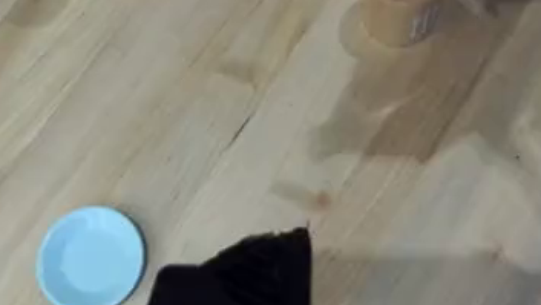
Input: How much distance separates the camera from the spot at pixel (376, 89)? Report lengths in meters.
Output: Estimated at 0.432 meters.
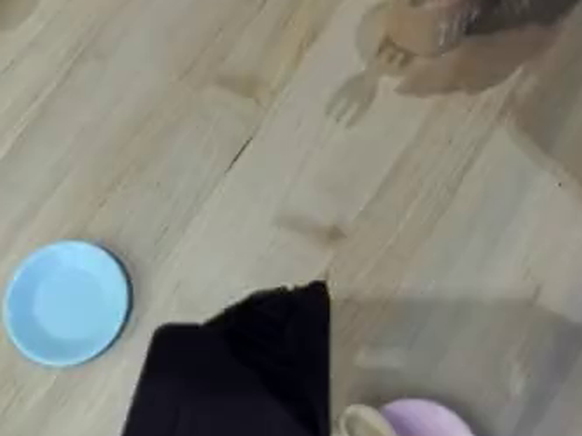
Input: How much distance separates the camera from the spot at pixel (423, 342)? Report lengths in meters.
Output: Estimated at 0.386 meters.
